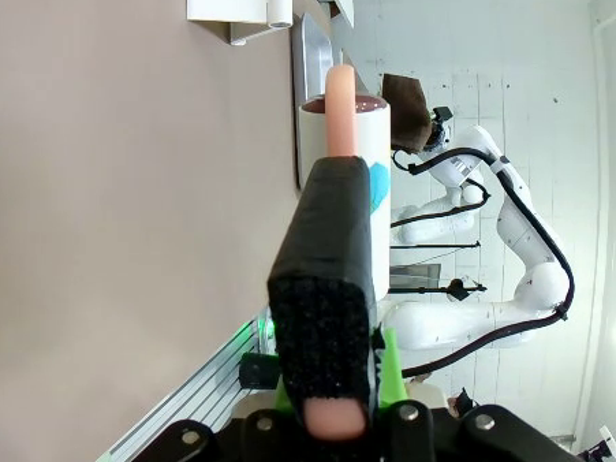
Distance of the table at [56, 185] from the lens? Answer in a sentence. The image puts the table at [56, 185] at a depth of 0.29 m.
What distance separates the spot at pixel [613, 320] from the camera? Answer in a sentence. The spot at pixel [613, 320] lies at roughly 3.24 m from the camera.
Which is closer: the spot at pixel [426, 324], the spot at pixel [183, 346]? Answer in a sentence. Looking at the spot at pixel [426, 324] and the spot at pixel [183, 346], what sits nearer the lens is the spot at pixel [183, 346].
